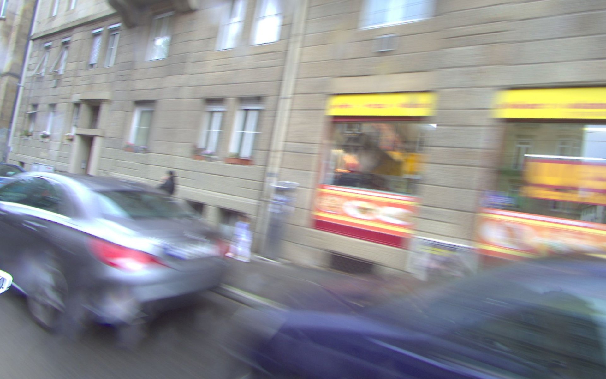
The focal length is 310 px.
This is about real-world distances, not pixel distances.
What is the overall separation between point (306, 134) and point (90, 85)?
11.5 meters

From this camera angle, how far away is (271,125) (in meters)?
7.95

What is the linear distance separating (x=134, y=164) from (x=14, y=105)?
1545 centimetres

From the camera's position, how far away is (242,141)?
9197 millimetres

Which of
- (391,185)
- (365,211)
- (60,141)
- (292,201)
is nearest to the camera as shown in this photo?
(365,211)

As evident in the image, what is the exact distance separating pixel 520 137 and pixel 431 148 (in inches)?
69.0

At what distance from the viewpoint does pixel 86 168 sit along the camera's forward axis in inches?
521

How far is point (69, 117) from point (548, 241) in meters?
17.6

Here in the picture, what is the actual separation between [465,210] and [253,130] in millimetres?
5798

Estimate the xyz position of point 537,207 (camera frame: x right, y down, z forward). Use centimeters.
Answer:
(440, 16, 586)

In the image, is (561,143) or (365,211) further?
(561,143)

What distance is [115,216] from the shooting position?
3.13 meters

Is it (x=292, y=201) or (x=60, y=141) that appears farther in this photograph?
(x=60, y=141)

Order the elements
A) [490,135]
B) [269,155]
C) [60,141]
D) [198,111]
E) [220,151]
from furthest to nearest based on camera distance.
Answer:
[60,141] → [198,111] → [220,151] → [269,155] → [490,135]

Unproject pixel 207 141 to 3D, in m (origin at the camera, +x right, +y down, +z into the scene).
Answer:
(-3.05, -1.72, 9.84)

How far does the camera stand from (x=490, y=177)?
5.45 meters

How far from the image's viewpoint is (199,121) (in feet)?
31.1

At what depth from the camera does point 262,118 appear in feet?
26.7

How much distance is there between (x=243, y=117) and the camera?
9.07 m

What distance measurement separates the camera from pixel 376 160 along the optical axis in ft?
36.9

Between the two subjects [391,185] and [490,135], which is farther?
[391,185]

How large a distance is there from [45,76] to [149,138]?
1043 centimetres

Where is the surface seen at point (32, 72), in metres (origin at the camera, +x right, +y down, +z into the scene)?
(-14.73, -6.54, 16.87)
